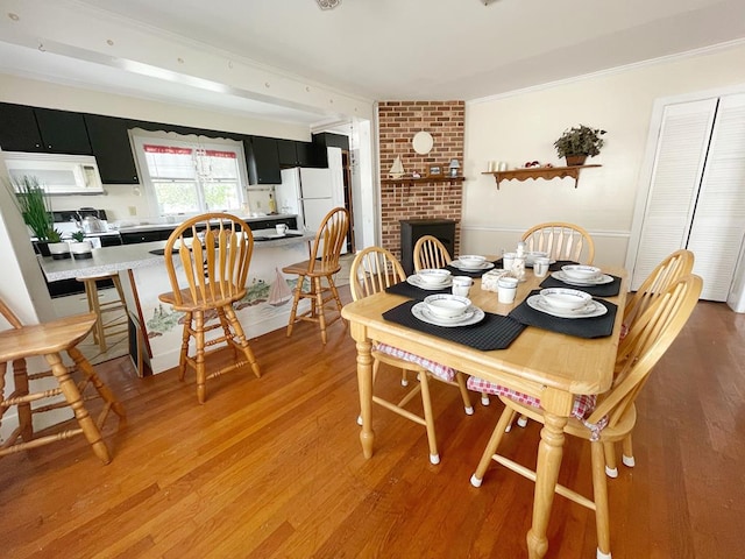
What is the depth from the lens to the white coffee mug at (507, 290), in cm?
121.9
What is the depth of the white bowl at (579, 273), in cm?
150.8
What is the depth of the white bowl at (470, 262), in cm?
180.3
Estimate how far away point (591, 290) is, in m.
1.404
